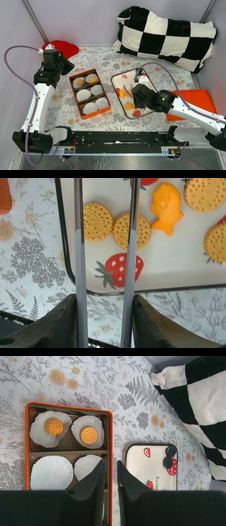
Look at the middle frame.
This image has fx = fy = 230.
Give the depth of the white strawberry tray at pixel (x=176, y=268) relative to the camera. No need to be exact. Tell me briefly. About 12 inches.
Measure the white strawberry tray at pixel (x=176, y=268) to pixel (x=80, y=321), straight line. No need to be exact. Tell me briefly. Best guess: 8 inches.
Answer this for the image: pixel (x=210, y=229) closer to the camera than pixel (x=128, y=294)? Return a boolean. false
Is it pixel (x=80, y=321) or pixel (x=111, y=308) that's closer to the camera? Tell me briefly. Going with pixel (x=80, y=321).
